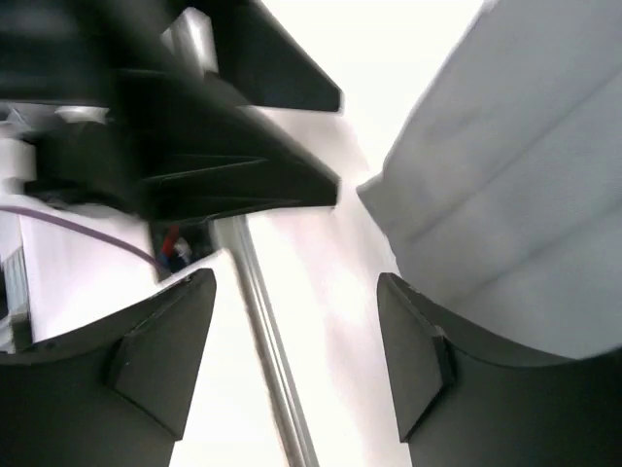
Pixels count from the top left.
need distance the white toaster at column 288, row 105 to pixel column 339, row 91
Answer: Not in this picture
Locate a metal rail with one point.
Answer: column 267, row 341
